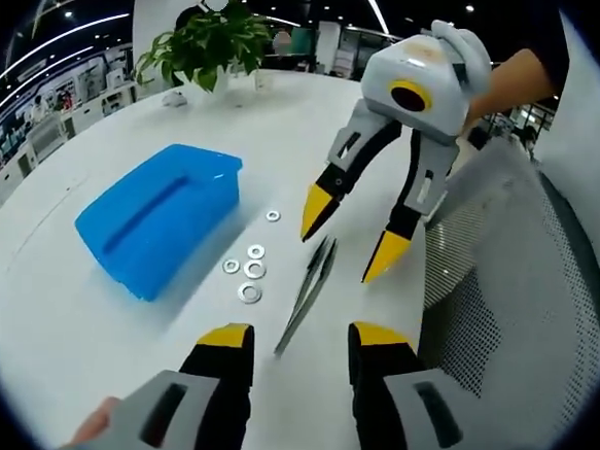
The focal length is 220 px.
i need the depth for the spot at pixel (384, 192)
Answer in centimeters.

Close to 29.4 centimeters.

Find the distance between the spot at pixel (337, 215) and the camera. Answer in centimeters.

Maybe 24.7 centimeters.

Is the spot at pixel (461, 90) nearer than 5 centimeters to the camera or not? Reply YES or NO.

NO

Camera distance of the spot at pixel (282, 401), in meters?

It's 0.111 meters away.

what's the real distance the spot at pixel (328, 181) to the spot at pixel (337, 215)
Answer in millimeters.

Approximately 83 millimeters.

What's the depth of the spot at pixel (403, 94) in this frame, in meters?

Roughly 0.098 meters from the viewpoint.

